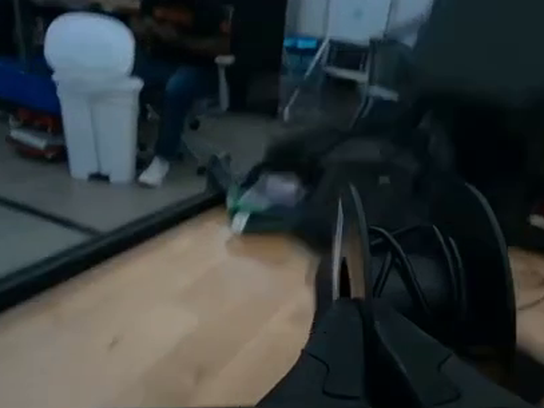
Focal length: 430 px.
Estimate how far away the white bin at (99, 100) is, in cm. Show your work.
Physical size ≈ 57.5 cm
Opposite edges: (91, 173), (98, 78)
Size in the image = √((98 - 91)² + (173 - 78)²) = 95 px
Depth = focal length × physical size / size in the image = 430 × 57.5 / 95 = 260.3 cm
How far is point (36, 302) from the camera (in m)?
0.335
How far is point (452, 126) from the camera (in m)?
0.195
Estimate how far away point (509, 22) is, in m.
0.164
